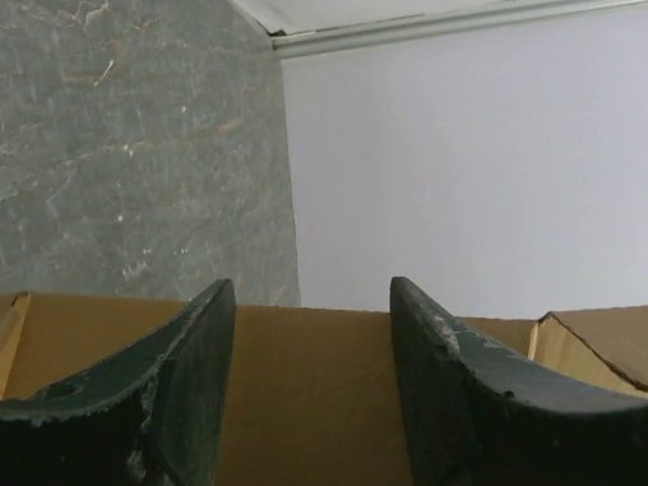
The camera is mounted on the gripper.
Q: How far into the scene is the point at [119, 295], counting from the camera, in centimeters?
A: 34.1 centimeters, roughly.
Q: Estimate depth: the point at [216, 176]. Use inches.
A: Around 20.3 inches.
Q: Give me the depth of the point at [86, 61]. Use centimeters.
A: Its depth is about 31.8 centimeters.
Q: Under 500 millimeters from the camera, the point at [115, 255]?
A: Yes.
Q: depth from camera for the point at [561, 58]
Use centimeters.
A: The camera is 76.2 centimeters from the point at [561, 58].
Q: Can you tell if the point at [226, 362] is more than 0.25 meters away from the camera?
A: No.
